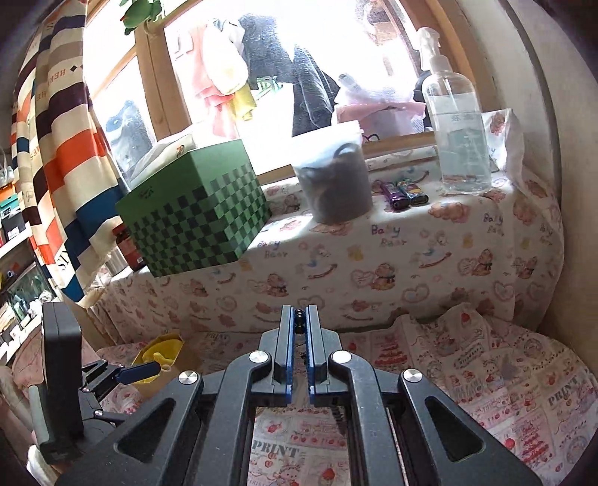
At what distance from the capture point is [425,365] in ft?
0.609

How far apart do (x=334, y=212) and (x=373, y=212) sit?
44mm

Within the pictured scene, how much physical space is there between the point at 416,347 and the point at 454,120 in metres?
0.263

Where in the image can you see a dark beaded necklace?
(299, 320)

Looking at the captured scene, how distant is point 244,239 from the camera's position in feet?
0.895

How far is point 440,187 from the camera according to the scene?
23.9 centimetres

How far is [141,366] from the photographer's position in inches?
7.30

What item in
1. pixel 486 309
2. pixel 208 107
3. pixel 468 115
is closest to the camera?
pixel 468 115

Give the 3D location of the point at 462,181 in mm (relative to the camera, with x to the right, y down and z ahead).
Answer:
(200, -86, 220)

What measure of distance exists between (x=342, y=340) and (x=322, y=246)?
5.21 inches

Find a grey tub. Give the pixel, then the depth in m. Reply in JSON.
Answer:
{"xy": [335, 180], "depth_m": 0.230}

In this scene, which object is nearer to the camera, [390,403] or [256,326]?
[390,403]

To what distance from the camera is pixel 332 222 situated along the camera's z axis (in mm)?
257

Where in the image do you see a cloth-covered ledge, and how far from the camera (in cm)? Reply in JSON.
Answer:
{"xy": [374, 262], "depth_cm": 24.5}

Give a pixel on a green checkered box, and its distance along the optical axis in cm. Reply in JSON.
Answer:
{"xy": [197, 212], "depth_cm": 23.0}

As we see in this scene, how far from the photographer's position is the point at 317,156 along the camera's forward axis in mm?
221

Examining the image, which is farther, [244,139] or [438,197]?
[244,139]

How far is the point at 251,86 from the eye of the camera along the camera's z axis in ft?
1.885

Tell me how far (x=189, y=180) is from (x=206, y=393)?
21.0cm

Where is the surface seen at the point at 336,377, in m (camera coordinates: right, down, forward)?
(0.014, 0.045, 0.074)

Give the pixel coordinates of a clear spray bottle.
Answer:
(457,131)

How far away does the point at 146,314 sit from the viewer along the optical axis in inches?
16.66
